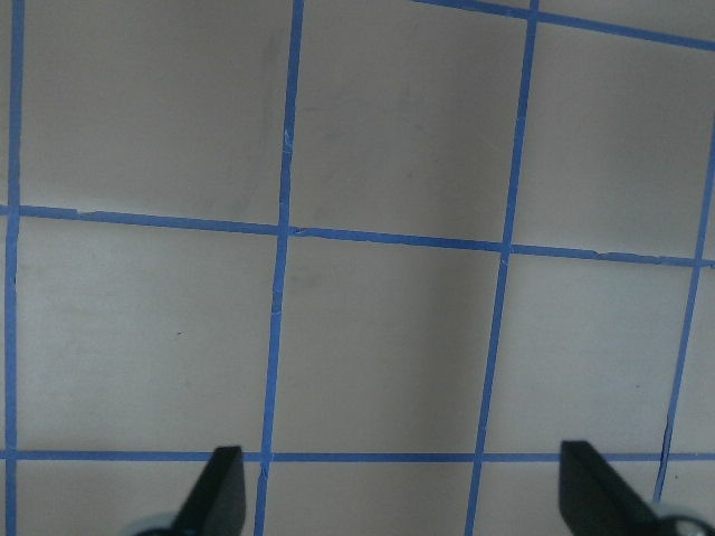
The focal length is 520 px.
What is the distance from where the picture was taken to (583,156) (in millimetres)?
546

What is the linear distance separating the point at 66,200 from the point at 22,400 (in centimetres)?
19.2

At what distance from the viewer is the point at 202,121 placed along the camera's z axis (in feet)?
1.576

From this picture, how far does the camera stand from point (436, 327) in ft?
1.782

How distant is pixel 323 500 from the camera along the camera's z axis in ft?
1.787

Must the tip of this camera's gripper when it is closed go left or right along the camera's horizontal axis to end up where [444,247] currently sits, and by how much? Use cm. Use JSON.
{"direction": "right", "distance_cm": 7.5}

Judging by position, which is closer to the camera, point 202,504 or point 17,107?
point 202,504

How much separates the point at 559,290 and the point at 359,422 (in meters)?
0.256

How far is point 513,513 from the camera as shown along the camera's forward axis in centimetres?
58.4

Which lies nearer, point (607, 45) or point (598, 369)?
point (607, 45)

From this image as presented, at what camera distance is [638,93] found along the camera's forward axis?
1.797 feet

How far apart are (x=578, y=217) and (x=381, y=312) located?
0.768ft

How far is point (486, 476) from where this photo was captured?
1.880 ft

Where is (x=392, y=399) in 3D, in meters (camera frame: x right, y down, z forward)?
(0.035, 0.136, 0.544)

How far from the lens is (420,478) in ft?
1.839

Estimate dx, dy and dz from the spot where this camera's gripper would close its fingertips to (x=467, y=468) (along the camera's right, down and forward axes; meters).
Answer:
(0.107, 0.160, 0.408)

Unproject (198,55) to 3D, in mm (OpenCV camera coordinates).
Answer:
(-147, -196, 472)

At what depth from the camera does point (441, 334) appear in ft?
1.788

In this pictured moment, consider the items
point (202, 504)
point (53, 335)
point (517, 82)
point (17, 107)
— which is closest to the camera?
point (202, 504)

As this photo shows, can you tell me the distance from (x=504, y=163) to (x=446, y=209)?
0.077m

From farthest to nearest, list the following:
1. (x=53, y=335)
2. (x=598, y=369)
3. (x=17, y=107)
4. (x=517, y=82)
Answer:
(x=598, y=369), (x=517, y=82), (x=53, y=335), (x=17, y=107)

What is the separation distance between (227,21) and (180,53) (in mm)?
51

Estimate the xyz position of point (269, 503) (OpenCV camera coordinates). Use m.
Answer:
(-0.092, 0.241, 0.535)

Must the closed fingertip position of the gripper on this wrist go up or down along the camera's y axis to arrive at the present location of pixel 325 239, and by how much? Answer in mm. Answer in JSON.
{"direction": "up", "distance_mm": 88}

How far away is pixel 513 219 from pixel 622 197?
128mm

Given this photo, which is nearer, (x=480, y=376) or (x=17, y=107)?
(x=17, y=107)

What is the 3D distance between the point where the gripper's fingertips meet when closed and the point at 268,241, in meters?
0.368
